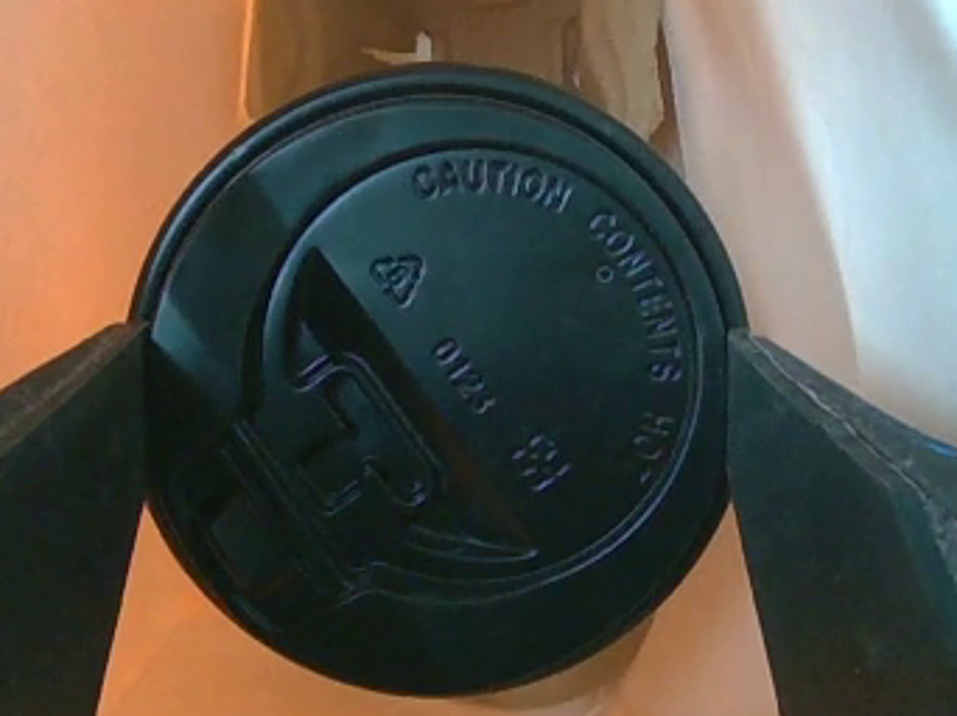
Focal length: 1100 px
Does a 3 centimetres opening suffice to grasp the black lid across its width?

No.

